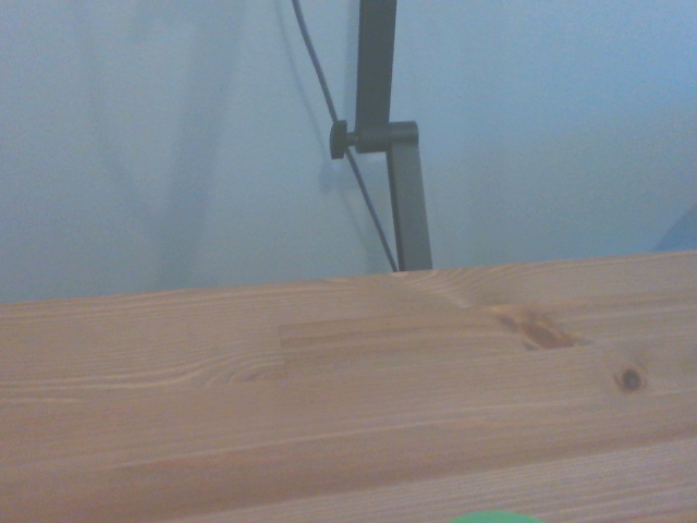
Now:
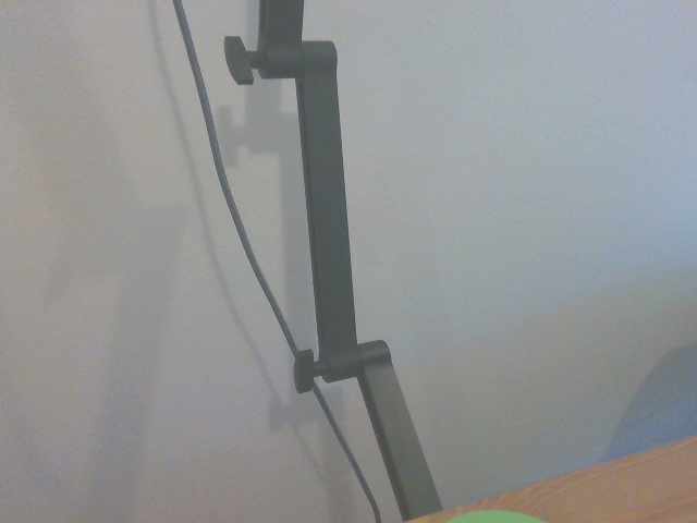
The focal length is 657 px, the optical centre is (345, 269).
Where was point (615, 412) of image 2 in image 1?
[661, 228]
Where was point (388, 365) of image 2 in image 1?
[413, 145]
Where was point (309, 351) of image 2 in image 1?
[344, 121]
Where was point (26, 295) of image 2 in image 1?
[110, 34]
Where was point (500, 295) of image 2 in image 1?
[563, 96]
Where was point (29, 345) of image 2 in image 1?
[113, 81]
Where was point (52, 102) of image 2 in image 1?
out of view
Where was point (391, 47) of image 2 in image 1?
out of view
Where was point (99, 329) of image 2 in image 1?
[173, 75]
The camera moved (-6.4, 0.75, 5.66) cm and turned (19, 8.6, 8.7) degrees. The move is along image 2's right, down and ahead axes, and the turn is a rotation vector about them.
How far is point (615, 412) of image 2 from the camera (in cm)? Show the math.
In image 1: (661, 228)
Lens distortion: small
Corrected for the turn = (661, 228) rotated by (-19, -8.6, -8.7) degrees = (559, 406)
Disparity in x = 559 − 615 = -56 px
Pixels from centre = 559 − 345 = 214 px
Depth = (focal length × move right − pixels from centre × move ahead) / disparity = (657 × (-6.4) − 214 × 5.66) / (-56) = (-4204.8 − 1211.24) / (-56) = -5416.04 / (-56) = 96.7 cm
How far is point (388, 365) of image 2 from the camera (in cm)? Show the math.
In image 1: (413, 145)
Lens distortion: small
Corrected for the turn = (413, 145) rotated by (-19, -8.6, -8.7) degrees = (311, 363)
Disparity in x = 311 − 388 = -77 px
Pixels from centre = 311 − 345 = -34 px
Depth = (focal length × move right − pixels from centre × move ahead) / disparity = (657 × (-6.4) − (-34) × 5.66) / (-77) = (-4204.8 − (-192.44)) / (-77) = -4012.36 / (-77) = 52.1 cm
